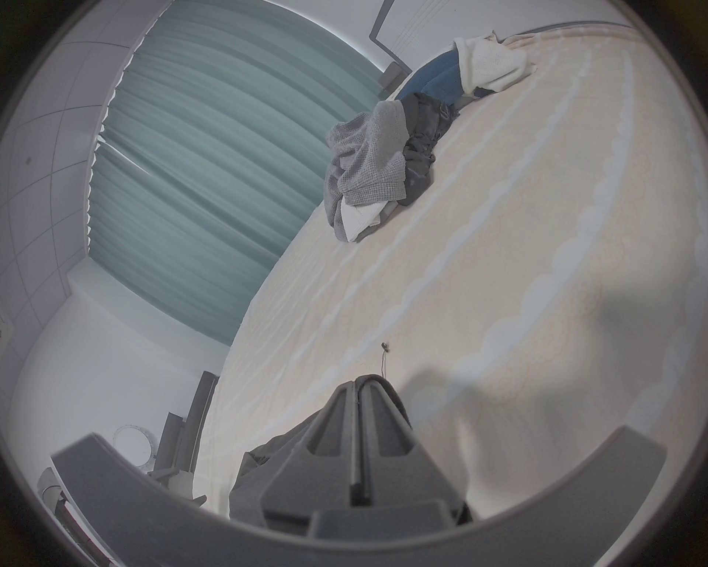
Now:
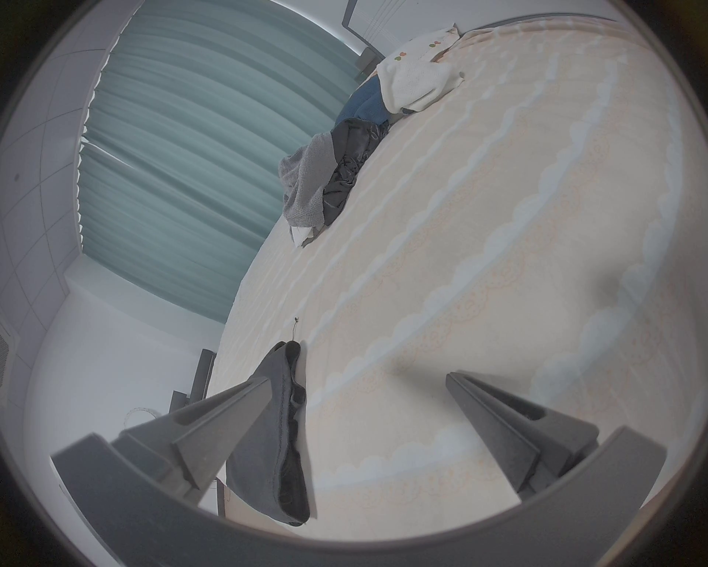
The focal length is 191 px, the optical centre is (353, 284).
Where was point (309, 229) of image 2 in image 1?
[380, 208]
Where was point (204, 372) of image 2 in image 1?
[203, 397]
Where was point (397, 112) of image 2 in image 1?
[470, 93]
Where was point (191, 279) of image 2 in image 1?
[197, 295]
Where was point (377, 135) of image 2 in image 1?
[447, 115]
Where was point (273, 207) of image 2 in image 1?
[288, 223]
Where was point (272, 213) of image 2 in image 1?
[288, 230]
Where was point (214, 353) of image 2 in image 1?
[215, 377]
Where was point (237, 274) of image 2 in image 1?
[246, 294]
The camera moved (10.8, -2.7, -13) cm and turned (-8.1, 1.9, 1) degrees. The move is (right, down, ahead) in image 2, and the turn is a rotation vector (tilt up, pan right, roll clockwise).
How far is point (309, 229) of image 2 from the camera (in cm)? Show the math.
In image 1: (380, 208)
Lens distortion: small
Without the rotation = (380, 208) rotated by (8.1, -1.9, -1) degrees = (374, 175)
Disparity in x = 374 − 309 = 65 px
Pixels from centre = 374 − 353 = 21 px
Depth = (focal length × move right − pixels from centre × move ahead) ÷ disparity = (191 × 10.8 − 21 × (-13)) ÷ 65 = (2062.8 − (-273)) ÷ 65 = 2335.8 ÷ 65 = 35.9 cm
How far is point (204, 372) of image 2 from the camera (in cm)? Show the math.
In image 1: (203, 397)
Lens distortion: too large to triangulate
Depth ≈ 190.3 cm
